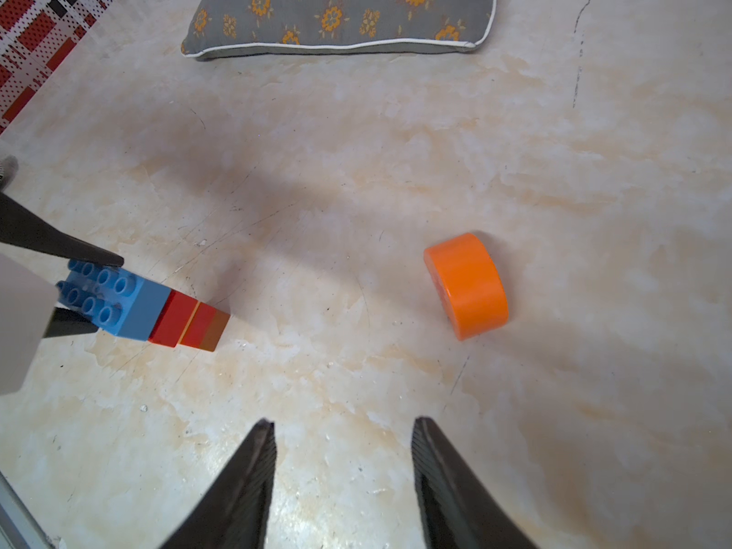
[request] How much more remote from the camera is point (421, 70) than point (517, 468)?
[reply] Point (421, 70) is farther by 5 inches.
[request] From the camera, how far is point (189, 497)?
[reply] Depth: 8 inches.
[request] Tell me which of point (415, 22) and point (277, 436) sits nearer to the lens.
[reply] Point (277, 436) is the nearer one.
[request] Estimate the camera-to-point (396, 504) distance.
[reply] I'd say 8 inches.
